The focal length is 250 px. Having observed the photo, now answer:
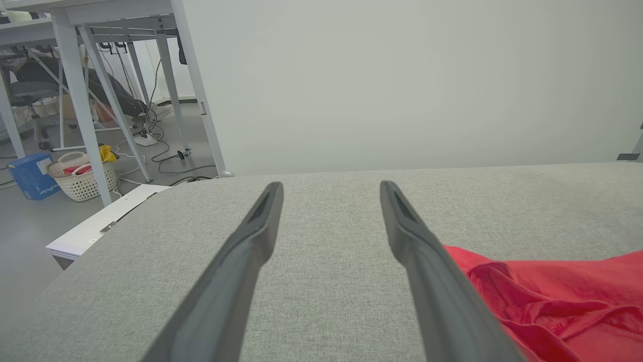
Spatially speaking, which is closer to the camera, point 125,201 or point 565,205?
point 565,205

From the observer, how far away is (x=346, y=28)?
55.1 cm

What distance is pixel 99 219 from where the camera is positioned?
0.711 m

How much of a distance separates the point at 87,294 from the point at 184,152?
5.075ft

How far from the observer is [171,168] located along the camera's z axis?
1427 mm

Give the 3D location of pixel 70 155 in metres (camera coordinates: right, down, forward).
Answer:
(-1.373, -0.089, 1.273)

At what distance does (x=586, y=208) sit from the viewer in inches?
12.77

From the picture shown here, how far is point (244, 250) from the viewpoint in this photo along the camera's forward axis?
70 millimetres

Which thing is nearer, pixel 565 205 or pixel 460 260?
pixel 460 260

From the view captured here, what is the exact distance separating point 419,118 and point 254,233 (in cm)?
63.7

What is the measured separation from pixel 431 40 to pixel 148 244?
65.9 cm

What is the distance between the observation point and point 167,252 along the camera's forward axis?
306mm

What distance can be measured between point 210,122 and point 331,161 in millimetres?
363

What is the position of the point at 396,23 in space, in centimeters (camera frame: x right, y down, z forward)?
(16.3, -32.7, 53.8)

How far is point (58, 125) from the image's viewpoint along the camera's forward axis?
6.496ft

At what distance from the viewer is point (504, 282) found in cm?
19.6

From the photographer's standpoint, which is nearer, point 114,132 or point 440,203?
point 440,203
